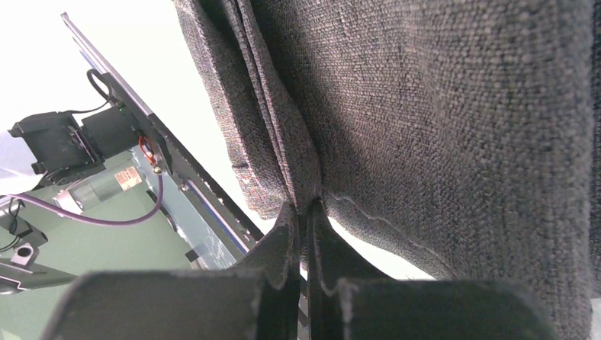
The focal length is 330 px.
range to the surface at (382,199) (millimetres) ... 109
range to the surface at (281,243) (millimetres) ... 93
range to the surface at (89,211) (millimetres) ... 855
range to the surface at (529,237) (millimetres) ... 67
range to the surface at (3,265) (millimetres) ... 755
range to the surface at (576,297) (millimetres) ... 70
